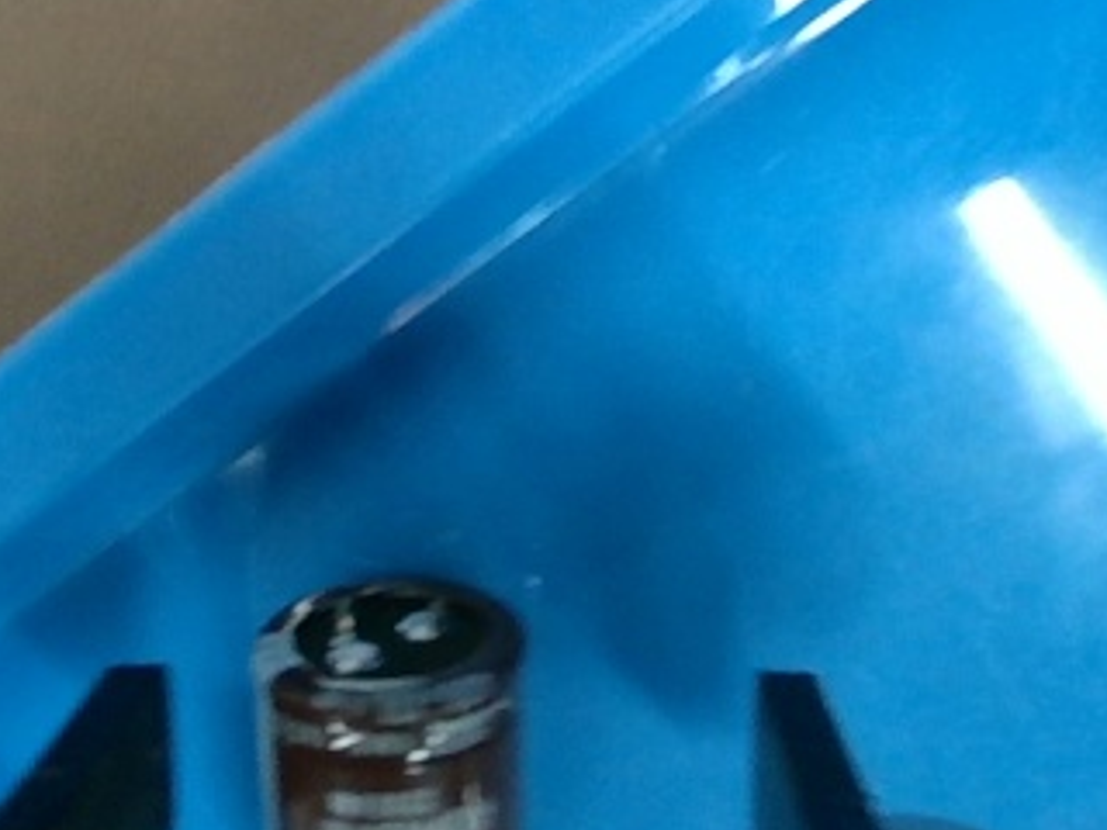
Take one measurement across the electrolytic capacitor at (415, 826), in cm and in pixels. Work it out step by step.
True span ≈ 2.5 cm
Opposite edges: (268, 826), (517, 826)
Span in pixels = 517 - 268 = 249 px
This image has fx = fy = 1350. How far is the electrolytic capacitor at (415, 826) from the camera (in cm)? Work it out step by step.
Distance = focal length · true span / span in pixels = 1350 · 2.5 / 249 = 13.6 cm
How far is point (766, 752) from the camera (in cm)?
13.6
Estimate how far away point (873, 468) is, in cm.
15.1
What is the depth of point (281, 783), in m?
0.132
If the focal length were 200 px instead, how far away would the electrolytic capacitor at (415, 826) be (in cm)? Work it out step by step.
Distance = focal length · true span / span in pixels = 200 · 2.5 / 249 = 2.0 cm
